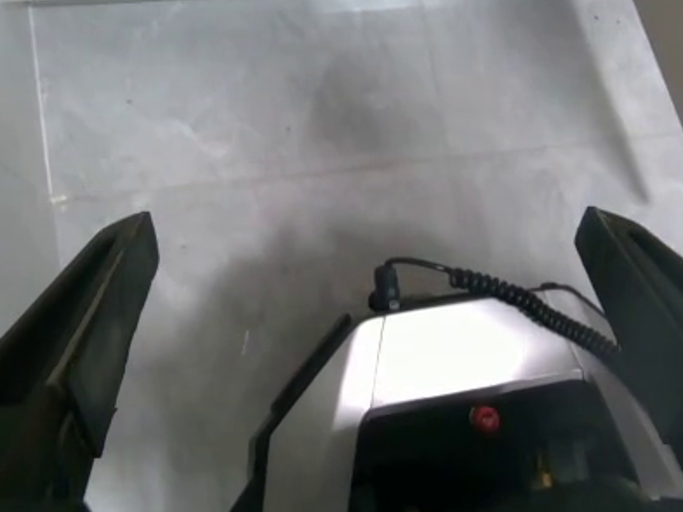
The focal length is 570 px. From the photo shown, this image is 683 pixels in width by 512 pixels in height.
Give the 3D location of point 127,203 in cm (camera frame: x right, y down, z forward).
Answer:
(-28.4, -6.8, 74.2)

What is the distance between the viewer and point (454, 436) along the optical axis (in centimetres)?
54.9

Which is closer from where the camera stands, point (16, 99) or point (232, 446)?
point (16, 99)

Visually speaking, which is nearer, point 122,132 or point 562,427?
point 562,427

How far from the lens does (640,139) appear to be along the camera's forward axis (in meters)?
0.928

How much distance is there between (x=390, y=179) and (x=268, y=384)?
0.342 meters

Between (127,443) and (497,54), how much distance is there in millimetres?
789

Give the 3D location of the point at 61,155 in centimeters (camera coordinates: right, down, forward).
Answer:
(-37.1, -13.3, 73.6)

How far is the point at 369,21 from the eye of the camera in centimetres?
85.2

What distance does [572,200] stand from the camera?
889mm

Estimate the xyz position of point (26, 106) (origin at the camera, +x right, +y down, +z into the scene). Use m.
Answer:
(-0.392, -0.186, 0.689)

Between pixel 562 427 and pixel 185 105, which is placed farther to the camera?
pixel 185 105

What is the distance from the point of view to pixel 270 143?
0.804m

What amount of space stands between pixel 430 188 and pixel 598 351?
14.08 inches

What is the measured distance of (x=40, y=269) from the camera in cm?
65.8

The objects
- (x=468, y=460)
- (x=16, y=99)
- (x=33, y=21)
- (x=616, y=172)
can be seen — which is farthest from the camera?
(x=616, y=172)

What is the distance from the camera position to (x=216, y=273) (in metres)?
0.769

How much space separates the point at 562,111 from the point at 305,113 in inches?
16.29

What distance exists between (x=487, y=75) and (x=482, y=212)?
8.59 inches

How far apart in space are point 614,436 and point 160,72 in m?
0.719

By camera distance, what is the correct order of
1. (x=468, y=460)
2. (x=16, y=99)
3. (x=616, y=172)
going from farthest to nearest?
(x=616, y=172)
(x=16, y=99)
(x=468, y=460)

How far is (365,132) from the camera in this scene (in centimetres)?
83.6

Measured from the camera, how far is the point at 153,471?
74.4 centimetres
